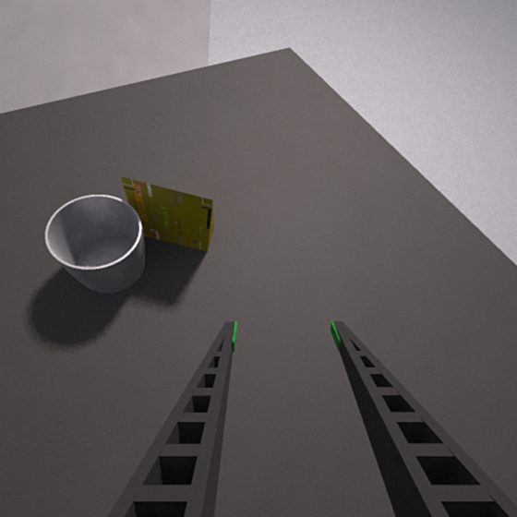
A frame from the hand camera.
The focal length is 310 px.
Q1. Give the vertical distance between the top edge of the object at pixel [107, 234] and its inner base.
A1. 59 mm

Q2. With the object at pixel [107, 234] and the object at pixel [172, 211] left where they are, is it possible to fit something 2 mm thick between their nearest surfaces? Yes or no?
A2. Yes

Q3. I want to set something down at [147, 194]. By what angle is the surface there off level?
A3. 90°

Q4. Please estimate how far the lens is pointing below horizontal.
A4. 60°

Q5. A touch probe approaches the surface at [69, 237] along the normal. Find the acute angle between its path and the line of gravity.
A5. 85°

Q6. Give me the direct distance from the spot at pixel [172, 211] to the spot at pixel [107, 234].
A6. 84 mm

